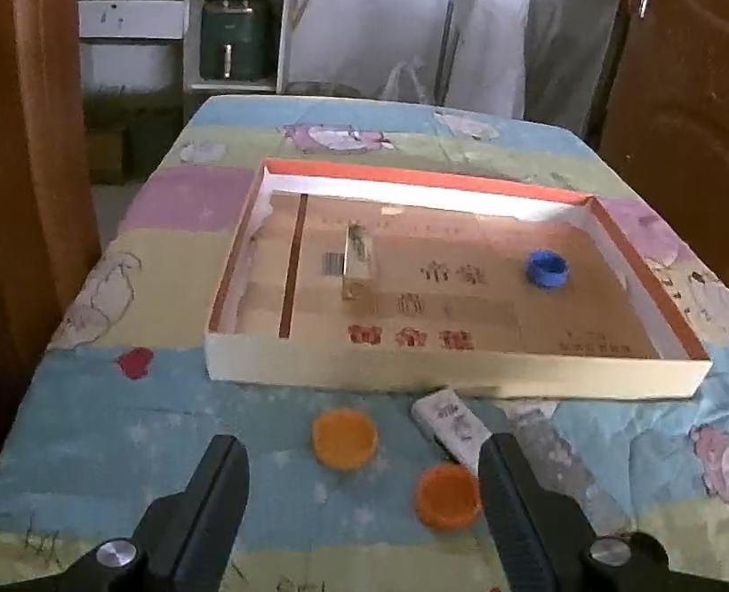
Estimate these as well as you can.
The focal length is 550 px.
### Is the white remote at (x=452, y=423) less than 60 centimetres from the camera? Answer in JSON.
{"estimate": true}

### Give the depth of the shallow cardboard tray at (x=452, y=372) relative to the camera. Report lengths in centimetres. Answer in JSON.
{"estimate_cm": 28.1}

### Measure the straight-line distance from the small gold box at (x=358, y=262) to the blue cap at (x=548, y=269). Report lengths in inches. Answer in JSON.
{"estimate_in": 5.8}

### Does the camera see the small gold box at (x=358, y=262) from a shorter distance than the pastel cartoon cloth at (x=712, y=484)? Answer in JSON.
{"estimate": false}

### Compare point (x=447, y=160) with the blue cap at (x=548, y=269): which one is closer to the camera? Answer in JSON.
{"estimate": "blue cap at (x=548, y=269)"}

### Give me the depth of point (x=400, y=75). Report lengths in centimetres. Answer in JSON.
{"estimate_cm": 143.8}

